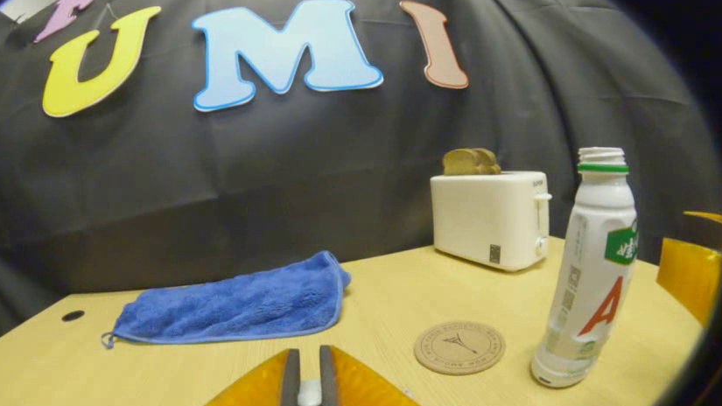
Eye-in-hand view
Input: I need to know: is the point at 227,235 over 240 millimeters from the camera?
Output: yes
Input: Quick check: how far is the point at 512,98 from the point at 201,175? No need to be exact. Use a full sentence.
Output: Going straight from the point at 512,98 to the point at 201,175 covers 838 millimeters.
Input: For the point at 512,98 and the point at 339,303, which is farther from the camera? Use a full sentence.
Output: Between the point at 512,98 and the point at 339,303, the object deeper in the scene is the point at 512,98.
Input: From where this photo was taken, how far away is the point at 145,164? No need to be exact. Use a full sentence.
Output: The point at 145,164 lies at roughly 442 millimeters from the camera.
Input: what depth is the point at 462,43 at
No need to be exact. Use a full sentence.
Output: Measured from the camera, the point at 462,43 is 671 millimeters away.
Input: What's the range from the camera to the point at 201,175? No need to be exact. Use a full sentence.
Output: The z-distance from the camera to the point at 201,175 is 484 millimeters.
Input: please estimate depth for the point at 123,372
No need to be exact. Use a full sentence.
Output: Looking through the camera, the point at 123,372 is about 173 millimeters away.
